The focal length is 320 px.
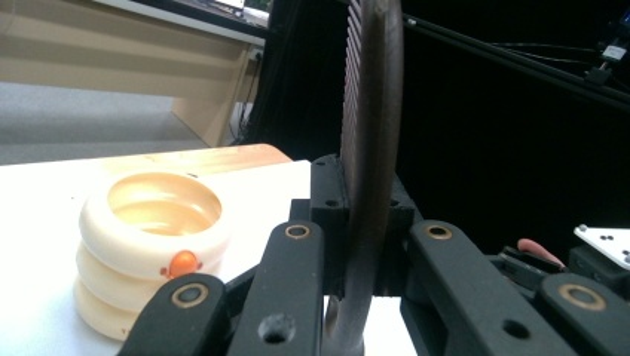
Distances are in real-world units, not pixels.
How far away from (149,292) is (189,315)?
0.188 meters

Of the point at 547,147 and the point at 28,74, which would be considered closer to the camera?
the point at 547,147

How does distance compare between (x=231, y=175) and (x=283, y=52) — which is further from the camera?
(x=283, y=52)

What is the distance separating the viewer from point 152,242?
198 mm

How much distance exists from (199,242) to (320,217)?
0.501 ft

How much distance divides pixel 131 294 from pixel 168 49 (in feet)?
5.005

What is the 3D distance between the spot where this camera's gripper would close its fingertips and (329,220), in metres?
0.029

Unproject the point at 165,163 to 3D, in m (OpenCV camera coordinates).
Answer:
(-0.226, -0.022, 0.486)

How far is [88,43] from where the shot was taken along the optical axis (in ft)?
4.089

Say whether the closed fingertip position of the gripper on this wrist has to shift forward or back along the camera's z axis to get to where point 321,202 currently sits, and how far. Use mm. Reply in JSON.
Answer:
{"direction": "back", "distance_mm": 25}

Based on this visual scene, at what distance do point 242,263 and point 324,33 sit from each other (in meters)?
1.228

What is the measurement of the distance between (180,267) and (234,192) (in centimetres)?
25.9

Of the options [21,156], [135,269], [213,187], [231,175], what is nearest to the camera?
[135,269]

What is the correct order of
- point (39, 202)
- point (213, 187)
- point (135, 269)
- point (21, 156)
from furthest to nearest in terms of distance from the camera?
point (21, 156) → point (39, 202) → point (213, 187) → point (135, 269)

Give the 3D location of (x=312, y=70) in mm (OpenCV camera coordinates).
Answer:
(-10, -475, 1419)

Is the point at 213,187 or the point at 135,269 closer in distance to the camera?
the point at 135,269

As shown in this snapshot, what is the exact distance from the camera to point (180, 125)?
2.065 m

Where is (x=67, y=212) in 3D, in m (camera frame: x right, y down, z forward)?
(-0.245, 0.034, 0.316)

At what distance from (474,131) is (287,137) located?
0.840 m

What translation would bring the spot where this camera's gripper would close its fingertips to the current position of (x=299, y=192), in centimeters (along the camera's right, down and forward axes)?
(-3.5, 1.5, 40.9)

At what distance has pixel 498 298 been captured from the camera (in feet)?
0.182

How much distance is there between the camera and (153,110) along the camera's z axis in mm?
2115

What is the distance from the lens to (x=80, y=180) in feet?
1.273

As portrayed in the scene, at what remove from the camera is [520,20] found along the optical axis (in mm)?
963

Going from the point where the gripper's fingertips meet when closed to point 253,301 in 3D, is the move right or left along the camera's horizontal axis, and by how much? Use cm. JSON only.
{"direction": "left", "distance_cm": 2.0}

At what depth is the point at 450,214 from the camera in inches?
45.87

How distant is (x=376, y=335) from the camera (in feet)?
1.087
